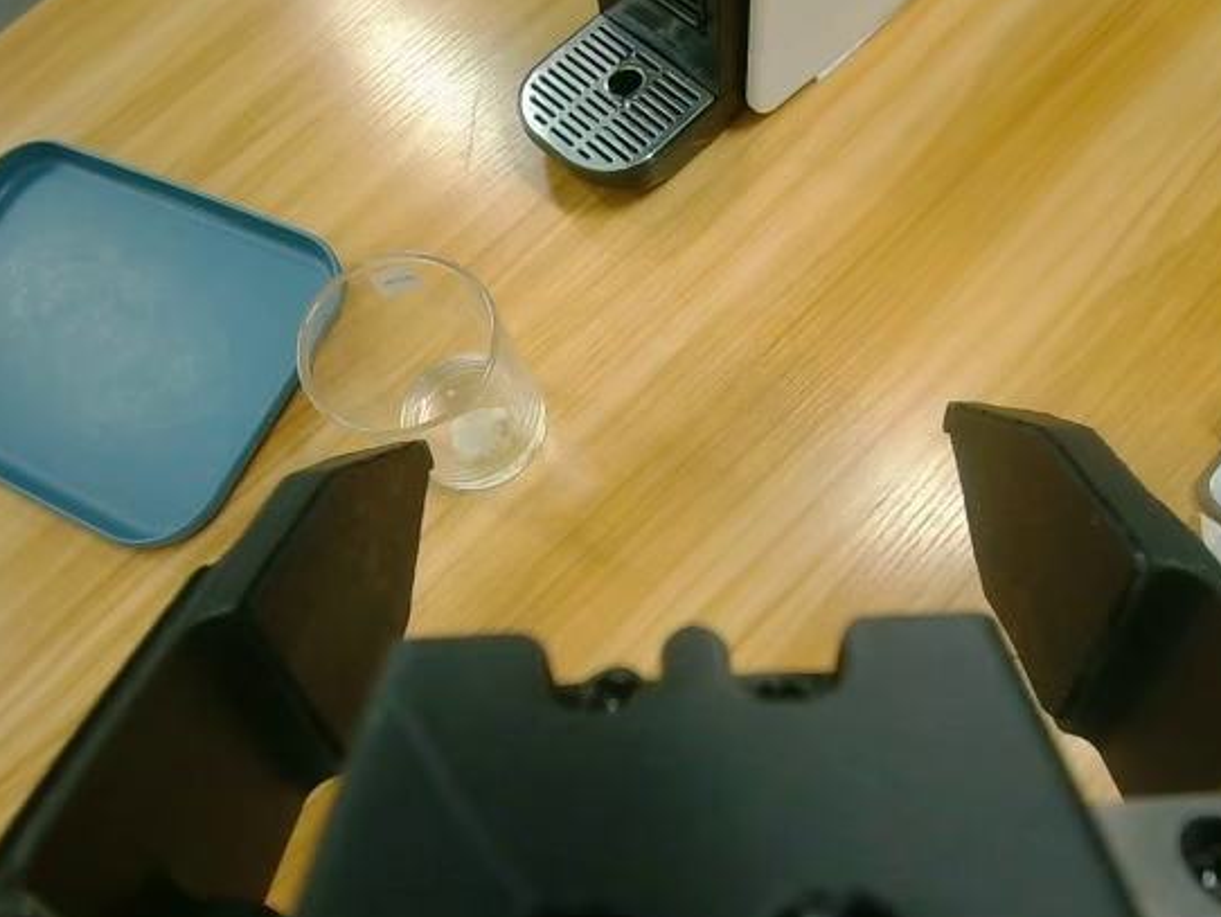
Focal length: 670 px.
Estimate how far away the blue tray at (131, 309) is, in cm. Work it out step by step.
Physical size ≈ 17.6 cm
Edge pixels: (47, 502), (168, 182)
Size in pixels = √((168 - 47)² + (502 - 182)²) = 342 px
Depth = focal length · physical size / size in pixels = 670 · 17.6 / 342 = 34.5 cm
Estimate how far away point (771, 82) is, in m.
0.330
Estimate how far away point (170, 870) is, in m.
0.064
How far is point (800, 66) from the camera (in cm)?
33.8
